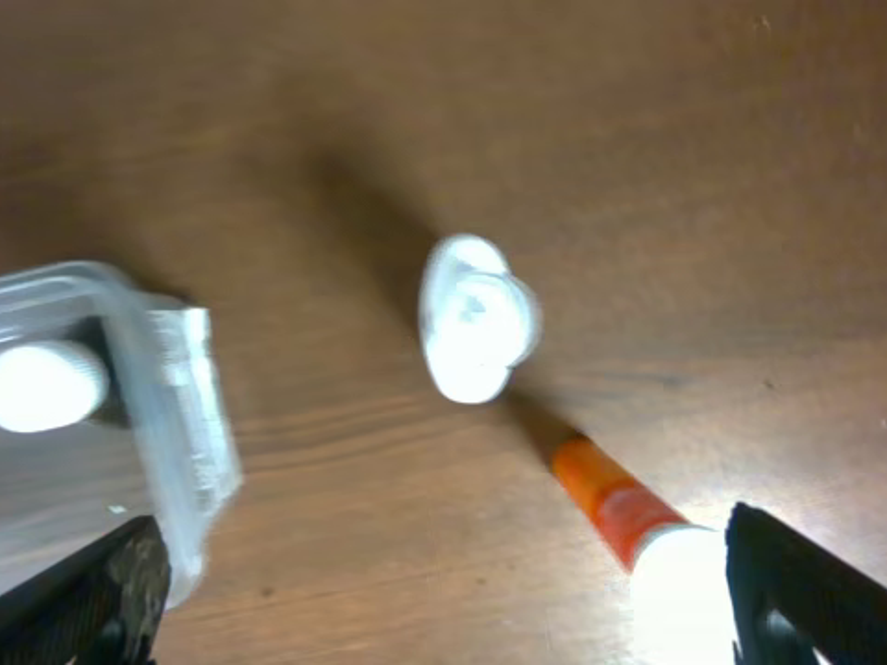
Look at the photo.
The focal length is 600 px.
Operator: Measured from the gripper fingertips, where does the orange tube sit? Use centimetres and the camera axes x right, y down, z forward, and give x, y, z.
Robot: (7.5, 3.1, 12.9)
